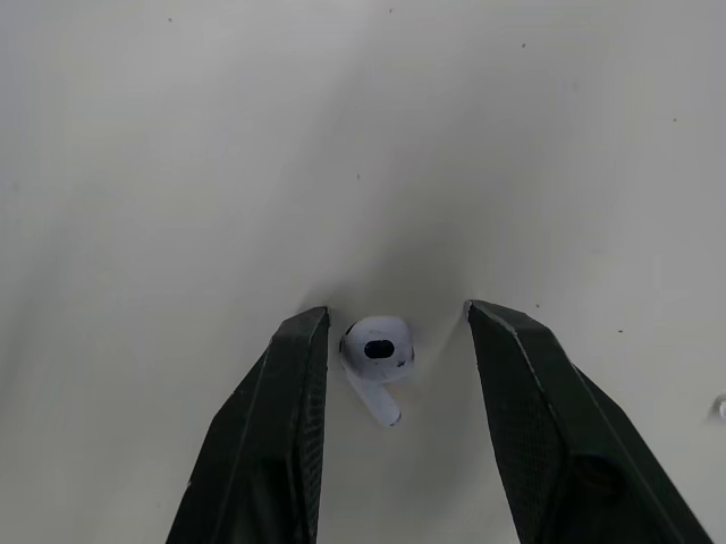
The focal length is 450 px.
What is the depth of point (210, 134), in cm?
8.8
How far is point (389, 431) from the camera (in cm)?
10.7
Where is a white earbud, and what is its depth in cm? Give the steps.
Position in the image: (374, 348)
Edge pixels: (346, 371), (408, 371)
Apparent size = 408 - 346 = 62 px
Real size ~ 1.5 cm
Distance from the camera = focal length * real size / apparent size = 450 * 1.5 / 62 = 10.9 cm
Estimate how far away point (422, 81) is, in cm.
8.6
